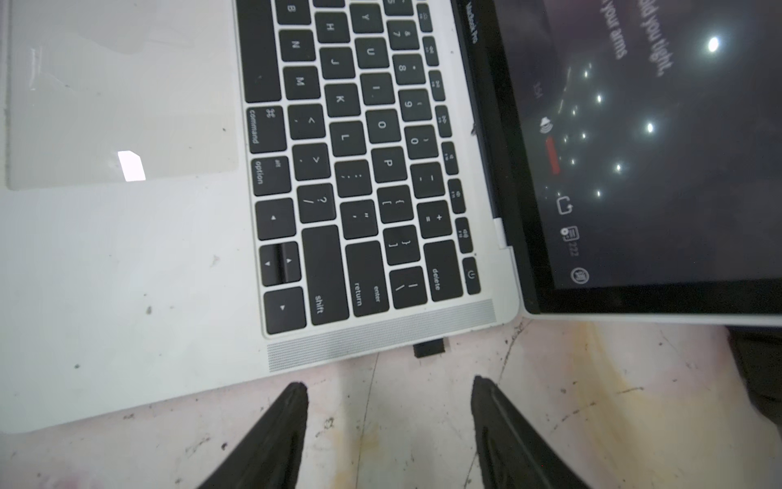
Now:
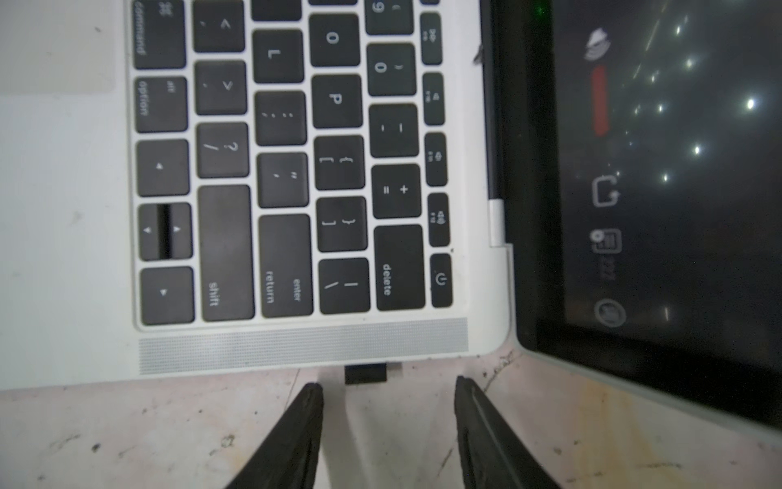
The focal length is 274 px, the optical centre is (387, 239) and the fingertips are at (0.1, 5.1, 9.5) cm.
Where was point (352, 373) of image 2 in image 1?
[421, 349]
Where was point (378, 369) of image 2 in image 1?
[438, 343]
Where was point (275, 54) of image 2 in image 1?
[346, 137]
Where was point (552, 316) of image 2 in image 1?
[545, 286]
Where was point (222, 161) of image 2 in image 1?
[317, 210]
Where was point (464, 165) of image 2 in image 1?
[474, 198]
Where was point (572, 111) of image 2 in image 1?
[538, 161]
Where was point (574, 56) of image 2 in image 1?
[534, 132]
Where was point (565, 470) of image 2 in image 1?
[571, 404]
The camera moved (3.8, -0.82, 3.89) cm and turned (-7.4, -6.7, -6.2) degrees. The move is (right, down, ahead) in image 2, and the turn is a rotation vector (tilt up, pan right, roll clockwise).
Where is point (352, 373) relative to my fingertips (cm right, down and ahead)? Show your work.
Same point in image 1: (421, 349)
Lens distortion: small
Corrected for the turn = (421, 349) rotated by (7.4, 6.7, 6.2) degrees = (442, 316)
Shift in x = 442 - 352 = 90 px
Pixels from centre = 442 - 387 = 55 px
Depth = (focal length × move right - pixels from centre × move ahead) / shift = (274 × 3.8 - 55 × 3.89) / 90 = (1041.2 - 213.95) / 90 = 827.25 / 90 = 9.2 cm
Right of the camera ≈ -1.2 cm
Down from the camera ≈ 4.2 cm
Offset = (right, down, depth) - fingertips = (-1.2, 4.2, 9.2) - (0.1, 5.1, 9.5) = (-1.3, -0.9, -0.3) cm
Between the fingers? yes
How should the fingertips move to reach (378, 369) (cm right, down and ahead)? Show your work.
Same point in image 1: (438, 343)
Lens distortion: small
Corrected for the turn = (438, 343) rotated by (7.4, 6.7, 6.2) degrees = (460, 313)
Shift in x = 460 - 378 = 82 px
Pixels from centre = 460 - 387 = 73 px
Depth = (focal length × move right - pixels from centre × move ahead) / shift = (274 × 3.8 - 73 × 3.89) / 82 = (1041.2 - 283.97) / 82 = 757.23 / 82 = 9.2 cm
Right of the camera ≈ -0.3 cm
Down from the camera ≈ 4.1 cm
Offset = (right, down, depth) - fingertips = (-0.3, 4.1, 9.2) - (0.1, 5.1, 9.5) = (-0.4, -1.0, -0.3) cm
Between the fingers? yes
